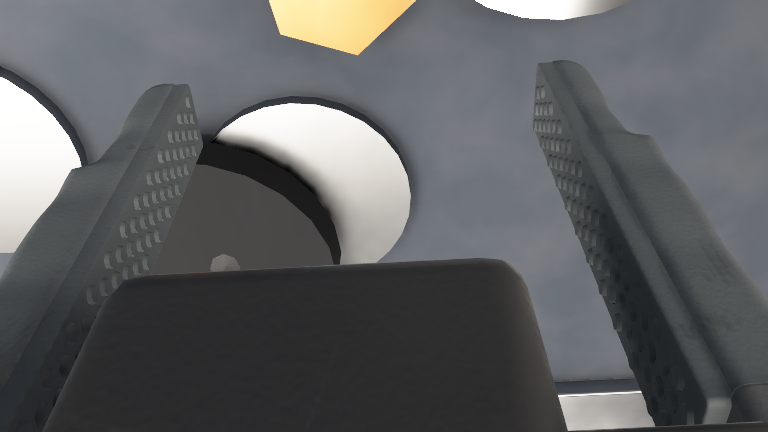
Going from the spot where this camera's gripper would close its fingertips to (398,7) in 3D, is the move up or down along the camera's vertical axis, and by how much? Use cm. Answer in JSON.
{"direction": "up", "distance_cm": 6.0}

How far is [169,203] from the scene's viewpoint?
144 millimetres

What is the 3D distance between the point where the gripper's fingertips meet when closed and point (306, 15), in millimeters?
140

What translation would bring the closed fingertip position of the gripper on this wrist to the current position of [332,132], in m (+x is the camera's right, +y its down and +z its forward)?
(-0.020, -0.014, 0.167)

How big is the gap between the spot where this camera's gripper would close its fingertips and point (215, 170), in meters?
0.168

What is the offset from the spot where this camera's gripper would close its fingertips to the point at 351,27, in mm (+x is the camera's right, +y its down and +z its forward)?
(-9, -53, 128)

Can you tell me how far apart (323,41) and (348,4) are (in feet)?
0.064

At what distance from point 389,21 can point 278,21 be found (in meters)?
0.047

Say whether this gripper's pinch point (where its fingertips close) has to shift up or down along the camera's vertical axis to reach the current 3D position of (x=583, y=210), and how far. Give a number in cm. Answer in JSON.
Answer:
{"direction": "down", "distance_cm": 2.6}

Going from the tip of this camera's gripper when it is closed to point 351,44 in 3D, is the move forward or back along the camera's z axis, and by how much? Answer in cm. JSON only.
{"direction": "forward", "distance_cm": 13.2}

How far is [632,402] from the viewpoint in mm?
442

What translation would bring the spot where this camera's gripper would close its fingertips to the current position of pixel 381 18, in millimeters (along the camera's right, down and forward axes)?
(4, -57, 126)

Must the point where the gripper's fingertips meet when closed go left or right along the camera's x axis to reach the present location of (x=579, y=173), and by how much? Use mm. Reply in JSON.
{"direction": "right", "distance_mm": 40}

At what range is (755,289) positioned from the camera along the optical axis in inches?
3.66

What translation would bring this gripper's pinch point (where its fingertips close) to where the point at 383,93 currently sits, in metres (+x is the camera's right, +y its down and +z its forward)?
(0.004, -0.032, 0.165)

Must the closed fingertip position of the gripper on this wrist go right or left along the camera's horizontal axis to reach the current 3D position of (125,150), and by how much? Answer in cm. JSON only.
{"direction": "left", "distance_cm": 4.6}

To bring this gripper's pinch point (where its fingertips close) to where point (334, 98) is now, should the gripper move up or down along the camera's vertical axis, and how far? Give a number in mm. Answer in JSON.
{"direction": "up", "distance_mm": 30}

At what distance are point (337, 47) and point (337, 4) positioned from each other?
0.061 feet

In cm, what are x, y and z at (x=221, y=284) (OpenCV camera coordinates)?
(-1.2, 0.5, 5.0)

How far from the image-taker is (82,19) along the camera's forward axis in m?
0.309
